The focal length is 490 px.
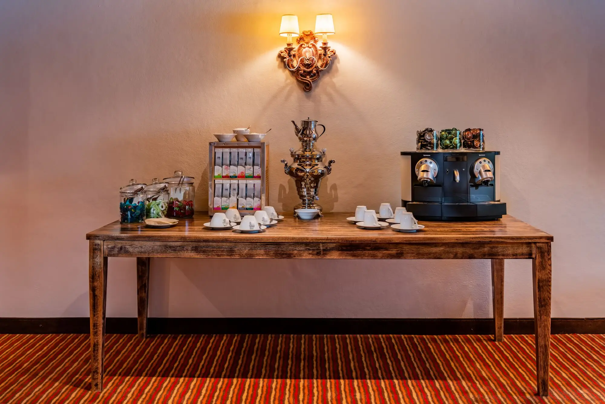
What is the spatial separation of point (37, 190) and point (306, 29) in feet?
5.63

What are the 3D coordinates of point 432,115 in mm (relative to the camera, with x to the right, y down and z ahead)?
(699, -465, 2641)

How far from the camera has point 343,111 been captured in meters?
2.66

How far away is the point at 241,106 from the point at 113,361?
145 cm

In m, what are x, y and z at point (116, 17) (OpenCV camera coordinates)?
(-1.00, -0.99, 2.62)

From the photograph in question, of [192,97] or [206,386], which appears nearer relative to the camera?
[206,386]

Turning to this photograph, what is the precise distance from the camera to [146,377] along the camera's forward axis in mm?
2217

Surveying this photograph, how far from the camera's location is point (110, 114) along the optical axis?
2.66m

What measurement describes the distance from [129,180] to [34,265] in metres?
0.73

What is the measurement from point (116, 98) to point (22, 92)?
50 cm

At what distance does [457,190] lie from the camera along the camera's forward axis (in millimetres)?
2252

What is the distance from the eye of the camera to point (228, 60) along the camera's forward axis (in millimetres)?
2641

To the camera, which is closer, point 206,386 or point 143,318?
point 206,386

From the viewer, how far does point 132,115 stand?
2.66 m

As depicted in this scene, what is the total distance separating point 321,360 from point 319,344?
191 millimetres

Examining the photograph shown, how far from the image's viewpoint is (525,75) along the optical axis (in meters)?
2.61

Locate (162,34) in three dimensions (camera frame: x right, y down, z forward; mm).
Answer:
(-752, -901, 2631)

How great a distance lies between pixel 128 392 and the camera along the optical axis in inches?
82.0

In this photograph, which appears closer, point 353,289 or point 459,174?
point 459,174

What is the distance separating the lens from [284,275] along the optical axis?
107 inches

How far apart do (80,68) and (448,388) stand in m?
2.44
